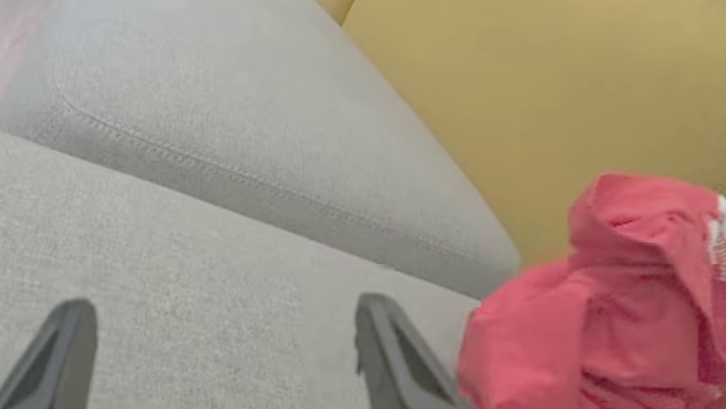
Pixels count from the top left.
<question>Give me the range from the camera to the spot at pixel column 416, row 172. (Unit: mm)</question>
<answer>approx. 740 millimetres</answer>
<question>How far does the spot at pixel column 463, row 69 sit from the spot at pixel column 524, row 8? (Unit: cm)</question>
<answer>approx. 12.6 centimetres</answer>
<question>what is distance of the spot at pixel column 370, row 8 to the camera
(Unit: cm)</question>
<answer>approx. 151.8 centimetres</answer>
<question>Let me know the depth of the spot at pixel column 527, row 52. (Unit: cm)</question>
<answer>approx. 99.1 centimetres</answer>
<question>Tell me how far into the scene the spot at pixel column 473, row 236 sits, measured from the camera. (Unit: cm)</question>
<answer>approx. 72.1 centimetres</answer>
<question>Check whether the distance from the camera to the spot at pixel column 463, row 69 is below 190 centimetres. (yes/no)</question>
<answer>yes</answer>
